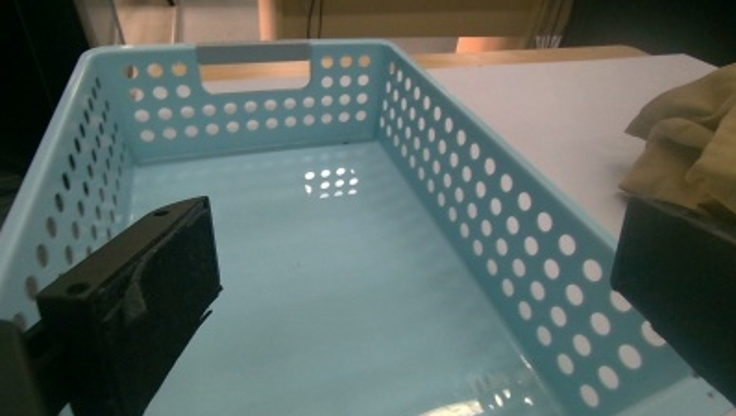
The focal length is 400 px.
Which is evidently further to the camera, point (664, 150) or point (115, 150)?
point (664, 150)

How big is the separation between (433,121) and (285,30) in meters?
1.44

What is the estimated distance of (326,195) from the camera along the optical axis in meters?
0.29

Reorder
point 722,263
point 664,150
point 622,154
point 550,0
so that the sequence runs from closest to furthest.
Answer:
1. point 722,263
2. point 664,150
3. point 622,154
4. point 550,0

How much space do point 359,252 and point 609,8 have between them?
1.50 m

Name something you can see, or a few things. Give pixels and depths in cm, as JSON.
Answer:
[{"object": "cloth", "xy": [709, 148], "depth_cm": 23.2}, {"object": "basket wall", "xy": [498, 204], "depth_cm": 21.2}]

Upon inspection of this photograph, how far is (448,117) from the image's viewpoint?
0.24 m

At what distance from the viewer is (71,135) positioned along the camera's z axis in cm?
19.0

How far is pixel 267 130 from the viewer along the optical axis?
322 mm

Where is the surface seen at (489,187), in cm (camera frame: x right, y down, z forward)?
(6.6, -1.1, 21.7)

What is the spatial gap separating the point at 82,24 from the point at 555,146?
1.37 meters

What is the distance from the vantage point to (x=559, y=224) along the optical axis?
175 millimetres

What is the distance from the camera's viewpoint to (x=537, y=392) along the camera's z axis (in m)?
0.19

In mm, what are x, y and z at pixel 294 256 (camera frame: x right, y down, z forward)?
(-45, 29, 247)

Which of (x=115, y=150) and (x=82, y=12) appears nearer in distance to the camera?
(x=115, y=150)

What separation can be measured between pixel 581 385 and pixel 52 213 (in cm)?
23.0

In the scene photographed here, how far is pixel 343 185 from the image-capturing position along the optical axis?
30.1 centimetres

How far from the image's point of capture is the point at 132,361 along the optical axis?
0.06 m
